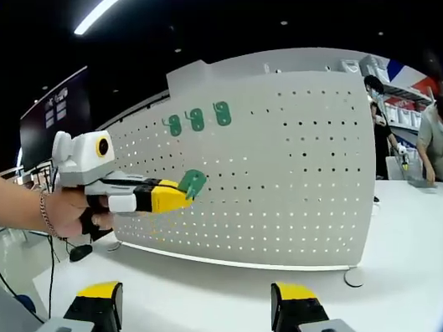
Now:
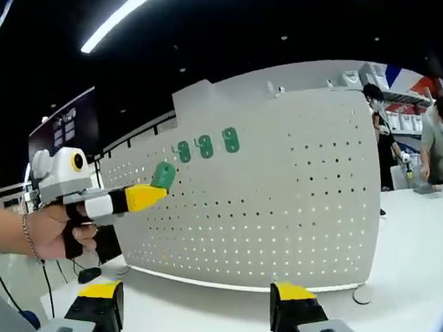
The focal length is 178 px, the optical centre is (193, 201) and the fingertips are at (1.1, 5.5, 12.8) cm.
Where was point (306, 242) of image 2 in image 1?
[297, 219]
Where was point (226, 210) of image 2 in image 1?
[217, 183]
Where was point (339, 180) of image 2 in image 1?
[333, 158]
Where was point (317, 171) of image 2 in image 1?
[311, 147]
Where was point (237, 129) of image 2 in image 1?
[229, 103]
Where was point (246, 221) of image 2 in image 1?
[237, 194]
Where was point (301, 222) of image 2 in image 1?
[293, 197]
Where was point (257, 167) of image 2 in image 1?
[249, 141]
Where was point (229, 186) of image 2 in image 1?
[221, 160]
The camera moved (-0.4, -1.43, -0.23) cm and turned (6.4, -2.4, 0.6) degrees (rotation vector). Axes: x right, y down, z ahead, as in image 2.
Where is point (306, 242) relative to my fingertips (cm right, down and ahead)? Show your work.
In image 1: (297, 219)
Lens distortion: too large to triangulate
Depth ≈ 27.0 cm
Right of the camera ≈ 20.4 cm
Down from the camera ≈ 7.5 cm
From the fingertips = (right, down, depth) − fingertips = (20.4, 7.5, 27.0) − (1.1, 5.5, 12.8) = (19.3, 2.0, 14.2) cm
Between the fingers? no
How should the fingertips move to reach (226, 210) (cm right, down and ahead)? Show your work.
In image 1: (217, 183)
Lens distortion: small
With the camera's turn undone = (217, 183) rotated by (-6.4, 2.4, -0.6) degrees = (224, 203)
Parallax in y = 203 − 210 = -7 px, too small to triangulate
Depth ≈ 33.9 cm
Right of the camera = (x − centre x) × depth / focal length = (226 − 193) × 33.9 / 178 = 6.3 cm
Down from the camera = (y − centre y) × depth / focal length = (210 − 201) × 33.9 / 178 = 1.7 cm
From the fingertips = (right, down, depth) − fingertips = (6.3, 1.7, 33.9) − (1.1, 5.5, 12.8) = (5.2, -3.8, 21.1) cm
Between the fingers? no
